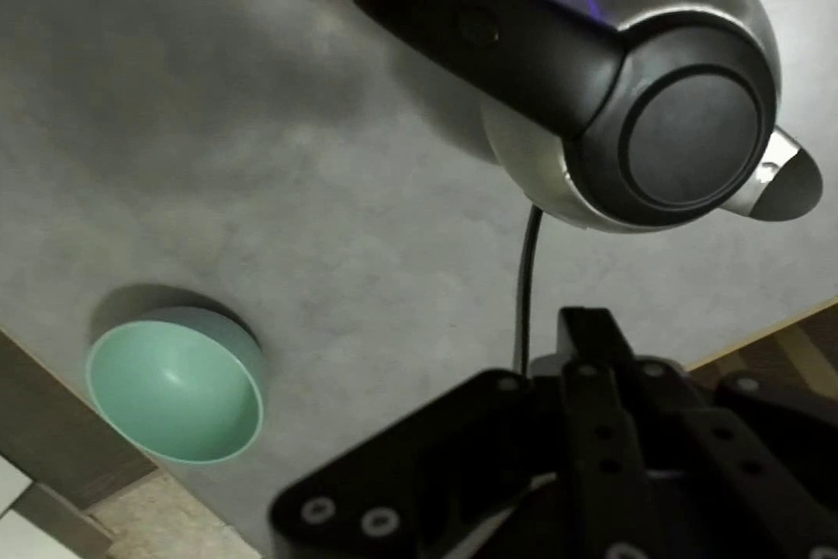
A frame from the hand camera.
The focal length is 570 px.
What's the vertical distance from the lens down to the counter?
It's 44.7 centimeters up.
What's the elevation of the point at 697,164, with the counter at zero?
It's 22.4 centimeters up.
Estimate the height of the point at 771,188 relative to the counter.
Its height is 20.3 centimeters.
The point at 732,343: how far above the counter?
Its height is 0.0 centimeters.
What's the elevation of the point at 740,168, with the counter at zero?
Its height is 22.0 centimeters.
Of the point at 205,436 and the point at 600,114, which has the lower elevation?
It's the point at 205,436.
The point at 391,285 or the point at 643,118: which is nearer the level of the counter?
The point at 391,285 is lower.
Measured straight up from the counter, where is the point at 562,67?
Its height is 22.6 centimeters.
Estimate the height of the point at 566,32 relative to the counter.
Its height is 22.5 centimeters.
